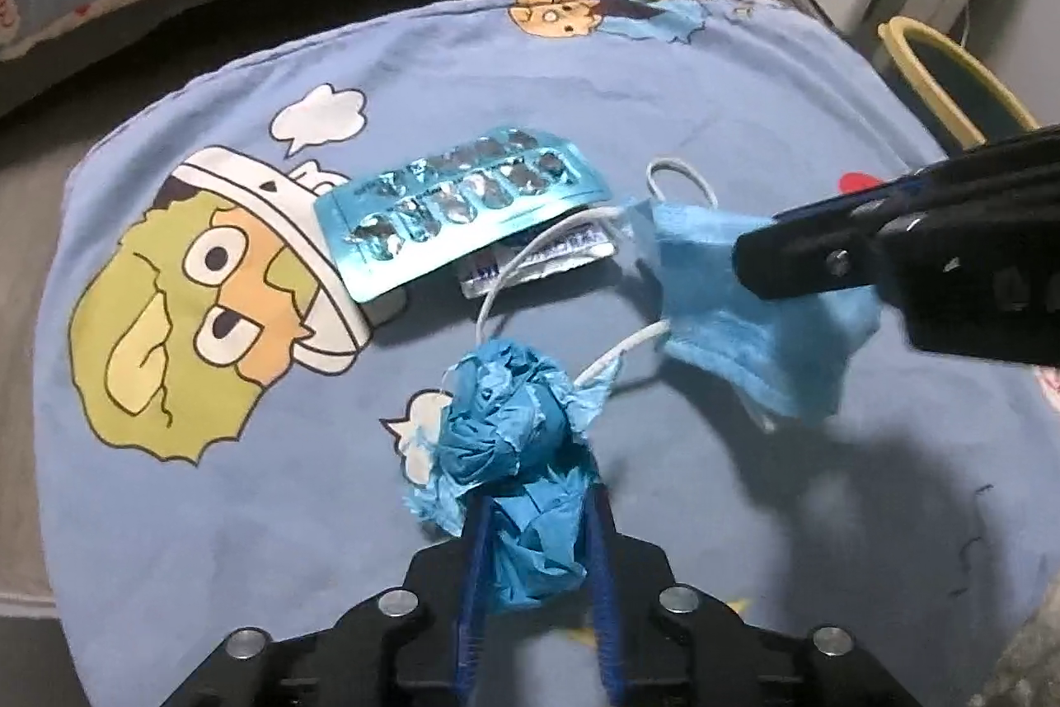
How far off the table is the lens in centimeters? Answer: 15 cm
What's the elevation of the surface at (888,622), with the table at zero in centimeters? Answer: 0 cm
